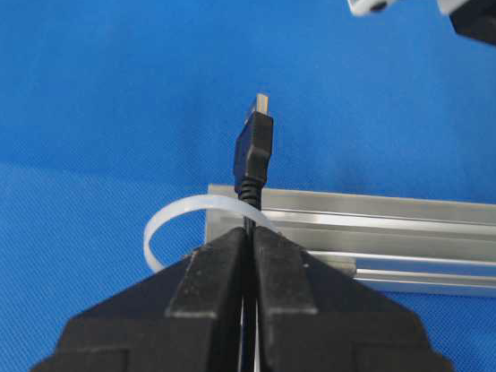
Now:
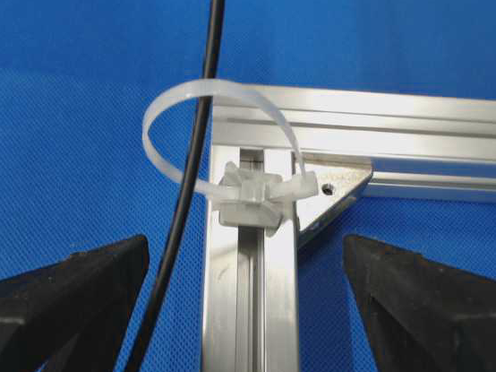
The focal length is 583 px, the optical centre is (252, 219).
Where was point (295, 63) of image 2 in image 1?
[285, 159]
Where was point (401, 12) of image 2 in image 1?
[383, 111]
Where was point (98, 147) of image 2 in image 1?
[97, 240]
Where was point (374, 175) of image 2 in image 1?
[358, 271]
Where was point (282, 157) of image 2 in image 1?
hidden
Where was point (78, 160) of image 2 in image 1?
[78, 253]
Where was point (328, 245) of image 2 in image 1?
hidden
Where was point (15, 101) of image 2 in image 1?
[21, 196]
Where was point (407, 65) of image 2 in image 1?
[390, 162]
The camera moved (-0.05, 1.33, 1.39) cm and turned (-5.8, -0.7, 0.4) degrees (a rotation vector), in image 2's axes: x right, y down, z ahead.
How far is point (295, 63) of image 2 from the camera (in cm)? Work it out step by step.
Same point in image 1: (285, 159)
Lens distortion: small
Without the rotation = (285, 159) rotated by (5.8, 0.7, -0.4) degrees = (292, 98)
Parallax in y = 98 - 63 = 35 px
Pixels from centre = 98 - 219 = -121 px
Depth = (focal length * move down - pixels from centre * move ahead) / parallax = (583 * 1.33 - (-121) * 1.39) / 35 = (775.39 - (-168.19)) / 35 = 943.58 / 35 = 27.0 cm
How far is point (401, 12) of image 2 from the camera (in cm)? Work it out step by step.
Same point in image 1: (383, 111)
Lens distortion: small
Without the rotation = (383, 111) rotated by (5.8, 0.7, -0.4) degrees = (393, 47)
Parallax in y = 47 - 12 = 35 px
Pixels from centre = 47 - 219 = -172 px
Depth = (focal length * move down - pixels from centre * move ahead) / parallax = (583 * 1.33 - (-172) * 1.39) / 35 = (775.39 - (-239.08)) / 35 = 1014.47 / 35 = 29.0 cm
